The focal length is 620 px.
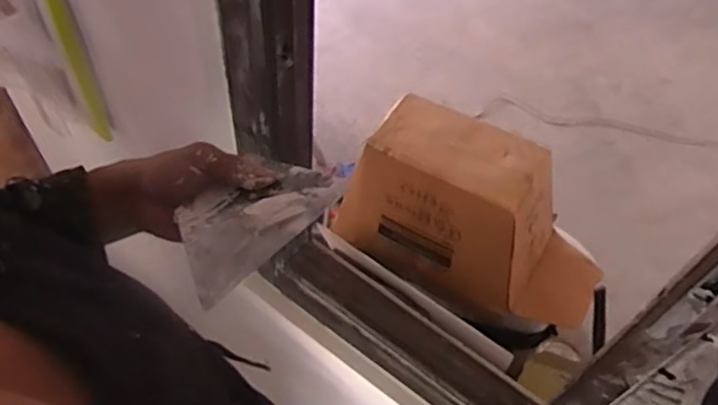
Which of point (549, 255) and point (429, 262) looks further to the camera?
point (549, 255)

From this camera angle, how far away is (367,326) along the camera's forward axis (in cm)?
114.4

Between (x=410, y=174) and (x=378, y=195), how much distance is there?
15.4cm

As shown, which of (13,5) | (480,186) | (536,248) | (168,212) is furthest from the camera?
(536,248)

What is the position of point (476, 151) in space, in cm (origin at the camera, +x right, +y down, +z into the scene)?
(39.6, -17.2, 208.7)

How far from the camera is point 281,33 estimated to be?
0.730 meters

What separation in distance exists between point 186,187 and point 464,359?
0.752 meters

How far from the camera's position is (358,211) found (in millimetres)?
2278

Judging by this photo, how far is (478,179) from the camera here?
2.041m

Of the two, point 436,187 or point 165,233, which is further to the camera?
point 436,187

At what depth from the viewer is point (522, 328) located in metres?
2.629

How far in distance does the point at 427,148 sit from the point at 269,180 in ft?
5.440

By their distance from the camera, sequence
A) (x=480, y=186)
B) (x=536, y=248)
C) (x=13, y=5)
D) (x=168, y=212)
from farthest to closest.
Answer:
(x=536, y=248), (x=480, y=186), (x=13, y=5), (x=168, y=212)

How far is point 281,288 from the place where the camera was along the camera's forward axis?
118.1cm

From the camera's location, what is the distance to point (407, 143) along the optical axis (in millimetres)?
2133

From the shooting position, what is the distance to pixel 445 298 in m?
2.248

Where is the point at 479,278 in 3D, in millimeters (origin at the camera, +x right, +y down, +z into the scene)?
(420, 262, 2152)

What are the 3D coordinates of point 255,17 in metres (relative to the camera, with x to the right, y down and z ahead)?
(-0.114, -0.205, 0.687)

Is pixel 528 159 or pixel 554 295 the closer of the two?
pixel 528 159

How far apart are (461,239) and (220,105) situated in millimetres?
1134

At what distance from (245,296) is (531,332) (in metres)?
1.606

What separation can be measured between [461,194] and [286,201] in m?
1.617

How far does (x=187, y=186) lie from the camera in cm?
49.9
